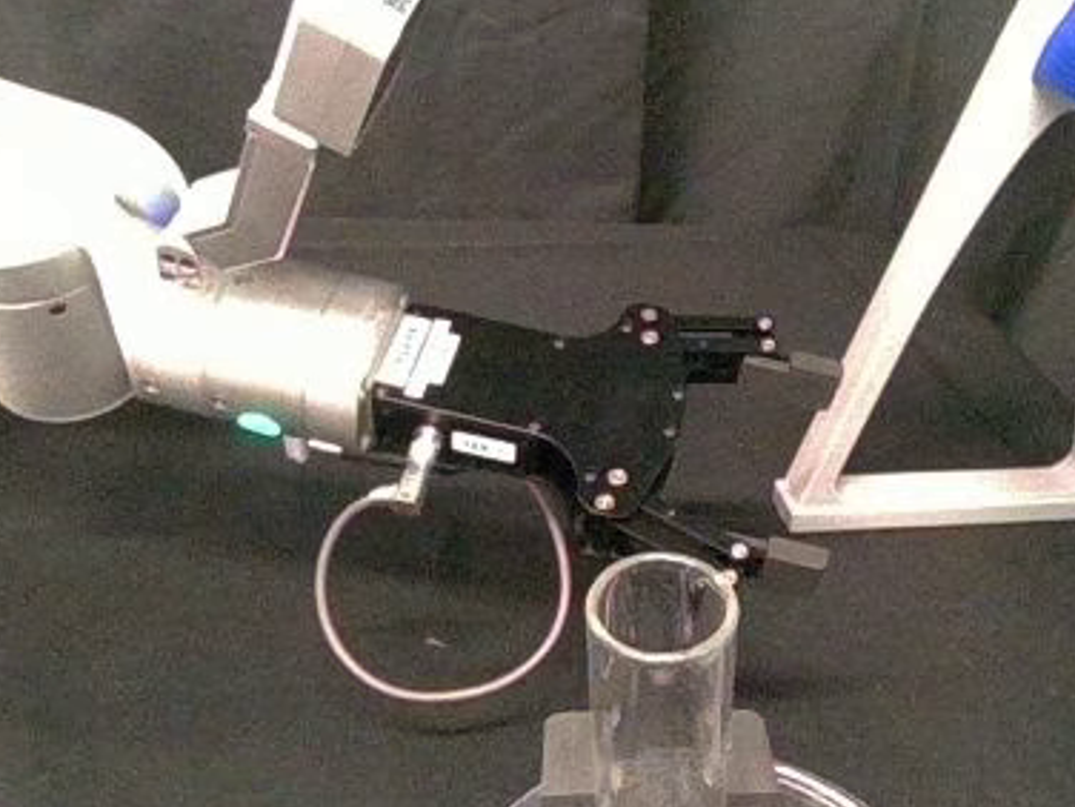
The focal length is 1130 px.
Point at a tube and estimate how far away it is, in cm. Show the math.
Position in the image: (659, 608)
Edge pixels: (598, 764), (724, 764)
Apparent size = 724 - 598 = 126 px
Actual size ≈ 1.5 cm
Distance = focal length · actual size / apparent size = 1130 · 1.5 / 126 = 13.5 cm
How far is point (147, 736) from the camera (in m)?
0.38
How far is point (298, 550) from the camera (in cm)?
47.2
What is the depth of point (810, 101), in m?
0.81
